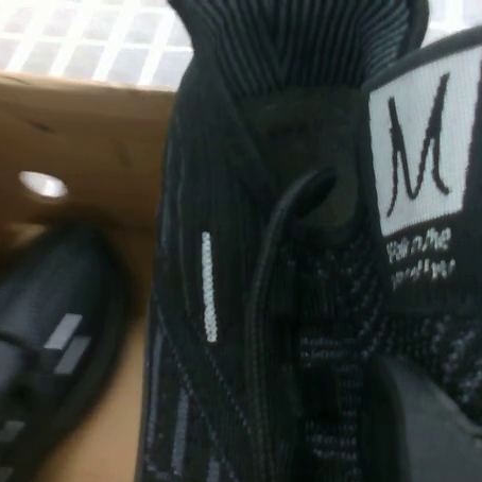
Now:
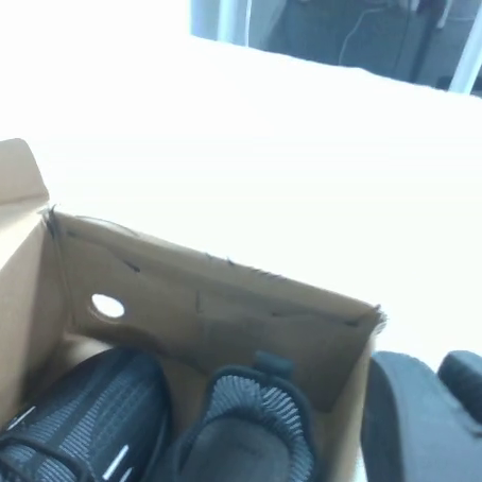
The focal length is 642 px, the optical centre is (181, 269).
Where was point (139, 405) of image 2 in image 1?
[81, 272]
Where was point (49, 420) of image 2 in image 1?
out of view
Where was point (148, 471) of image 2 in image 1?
[105, 338]
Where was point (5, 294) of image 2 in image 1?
out of view
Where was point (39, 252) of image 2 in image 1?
out of view
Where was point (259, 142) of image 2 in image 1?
out of view
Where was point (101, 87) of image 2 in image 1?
out of view
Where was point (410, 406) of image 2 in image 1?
on the gripper
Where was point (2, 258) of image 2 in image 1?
out of view
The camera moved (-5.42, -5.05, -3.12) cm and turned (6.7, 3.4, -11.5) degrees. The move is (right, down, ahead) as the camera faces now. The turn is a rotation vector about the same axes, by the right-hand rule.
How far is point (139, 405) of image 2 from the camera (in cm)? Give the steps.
In image 1: (81, 272)
Lens distortion: small
Without the rotation = (81, 272) rotated by (-6.7, -3.4, 11.5) degrees = (35, 323)
Shift in x = 35 - 139 = -104 px
Pixels from centre = 35 - 181 = -146 px
Depth = (focal length · move right - pixels from centre · move ahead) / shift = (642 · (-5.42) - (-146) · (-3.12)) / (-104) = (-3479.64 - 455.52) / (-104) = -3935.16 / (-104) = 37.8 cm
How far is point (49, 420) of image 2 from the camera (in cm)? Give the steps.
In image 1: out of view, so can't triangulate
Estimated depth ≈ 36.3 cm
